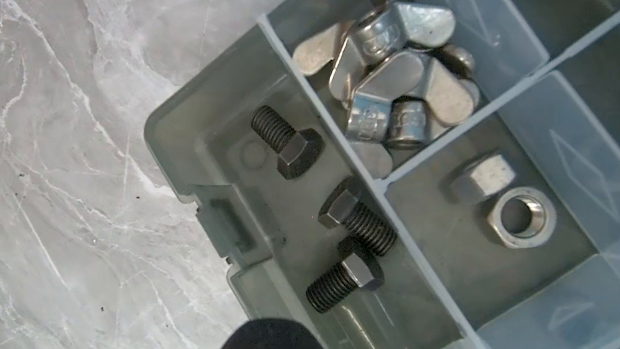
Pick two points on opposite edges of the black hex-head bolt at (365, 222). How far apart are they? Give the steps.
Actual span ≈ 3.5 cm
Edges: (331, 194), (392, 245)
Span in pixels = sqrt((392 - 331)^2 + (245 - 194)^2) = 80 px
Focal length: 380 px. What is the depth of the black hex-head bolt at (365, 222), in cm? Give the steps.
Distance = focal length * actual span / span in pixels = 380 * 3.5 / 80 = 16.6 cm
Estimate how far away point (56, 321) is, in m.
0.222
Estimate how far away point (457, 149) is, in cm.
17.1
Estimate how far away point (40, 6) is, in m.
0.233
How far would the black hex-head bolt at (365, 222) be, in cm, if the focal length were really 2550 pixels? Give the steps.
Distance = focal length * actual span / span in pixels = 2550 * 3.5 / 80 = 111.6 cm
